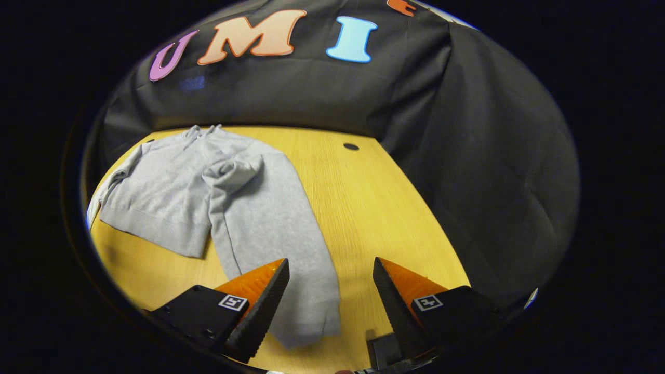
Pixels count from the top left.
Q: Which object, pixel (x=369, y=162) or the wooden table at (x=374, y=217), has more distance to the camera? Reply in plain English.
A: I think pixel (x=369, y=162).
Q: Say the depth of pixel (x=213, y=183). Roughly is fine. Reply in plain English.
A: The camera is 9 inches from pixel (x=213, y=183).
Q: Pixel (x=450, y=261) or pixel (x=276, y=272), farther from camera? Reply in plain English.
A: Pixel (x=450, y=261) is further.
